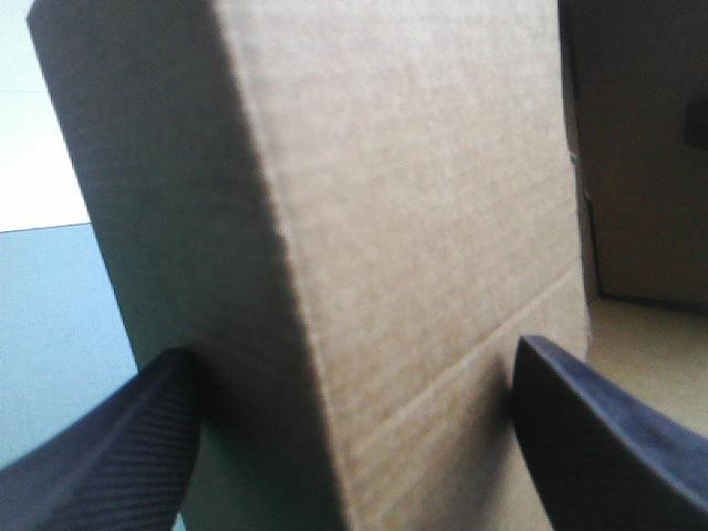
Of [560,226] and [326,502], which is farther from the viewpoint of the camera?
[560,226]

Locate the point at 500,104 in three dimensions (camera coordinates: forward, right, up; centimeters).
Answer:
(13.0, 3.6, 3.2)

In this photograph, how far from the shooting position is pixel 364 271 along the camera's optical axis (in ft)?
0.297

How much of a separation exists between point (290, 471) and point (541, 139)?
106 millimetres

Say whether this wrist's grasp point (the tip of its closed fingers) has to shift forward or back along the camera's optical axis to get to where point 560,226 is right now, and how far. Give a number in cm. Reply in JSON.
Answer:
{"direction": "forward", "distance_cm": 3.8}

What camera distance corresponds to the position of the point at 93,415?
0.291 ft

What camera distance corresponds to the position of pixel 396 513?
0.312ft

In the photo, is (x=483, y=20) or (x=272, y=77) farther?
(x=483, y=20)

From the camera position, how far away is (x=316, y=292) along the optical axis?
0.082 meters

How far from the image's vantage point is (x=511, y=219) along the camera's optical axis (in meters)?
0.133

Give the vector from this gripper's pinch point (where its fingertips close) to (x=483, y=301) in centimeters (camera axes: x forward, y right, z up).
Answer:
(0.1, 2.8, 1.8)

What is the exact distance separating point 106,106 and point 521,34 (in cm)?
10.0

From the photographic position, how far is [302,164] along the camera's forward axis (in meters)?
0.081

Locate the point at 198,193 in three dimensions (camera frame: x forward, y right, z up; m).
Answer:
(0.092, -0.025, 0.008)

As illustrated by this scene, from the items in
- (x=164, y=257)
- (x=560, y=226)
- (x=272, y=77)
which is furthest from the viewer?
(x=560, y=226)

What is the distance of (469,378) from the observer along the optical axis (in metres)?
0.115

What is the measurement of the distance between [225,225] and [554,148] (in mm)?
107

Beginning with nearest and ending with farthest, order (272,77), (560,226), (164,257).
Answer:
(272,77), (164,257), (560,226)

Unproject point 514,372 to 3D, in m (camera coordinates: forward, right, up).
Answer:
(0.117, 0.035, -0.029)

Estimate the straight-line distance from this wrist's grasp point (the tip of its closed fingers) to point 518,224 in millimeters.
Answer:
56

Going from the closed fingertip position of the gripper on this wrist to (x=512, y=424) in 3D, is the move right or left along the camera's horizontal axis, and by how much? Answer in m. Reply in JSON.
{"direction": "right", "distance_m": 0.035}

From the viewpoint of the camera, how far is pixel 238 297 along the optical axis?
9.2 cm

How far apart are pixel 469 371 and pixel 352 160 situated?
0.054m

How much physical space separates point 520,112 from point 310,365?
0.296 ft

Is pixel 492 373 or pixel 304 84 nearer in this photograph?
pixel 304 84

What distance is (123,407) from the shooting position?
9.0 centimetres
